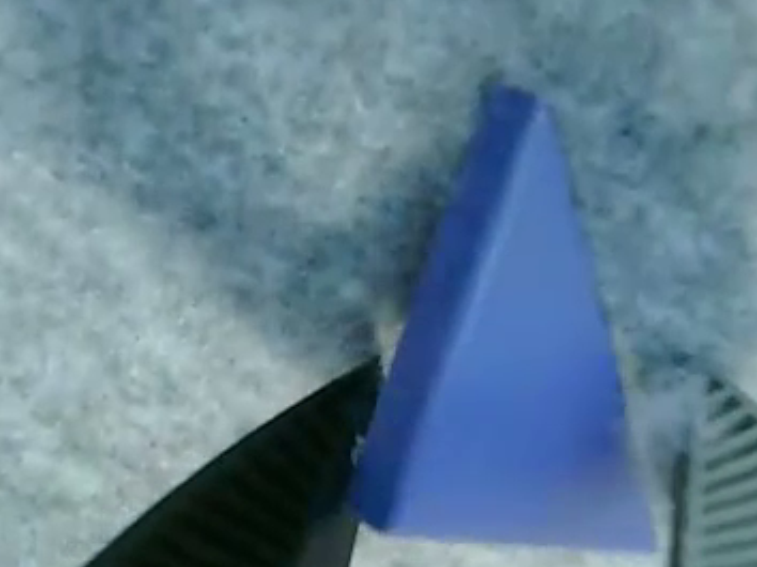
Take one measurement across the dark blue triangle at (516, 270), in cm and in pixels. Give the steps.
Actual size: about 5.7 cm
Edge pixels: (502, 543), (526, 94)
Size in the image = sqrt((526 - 502)^2 + (543 - 94)^2) = 450 px
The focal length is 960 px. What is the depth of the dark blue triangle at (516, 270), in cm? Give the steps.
Distance = focal length * actual size / size in the image = 960 * 5.7 / 450 = 12.2 cm
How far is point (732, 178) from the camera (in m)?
0.115
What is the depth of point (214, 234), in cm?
12.6
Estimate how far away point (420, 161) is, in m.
0.119
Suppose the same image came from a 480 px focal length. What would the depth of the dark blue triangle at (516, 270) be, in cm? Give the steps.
Distance = focal length * actual size / size in the image = 480 * 5.7 / 450 = 6.1 cm
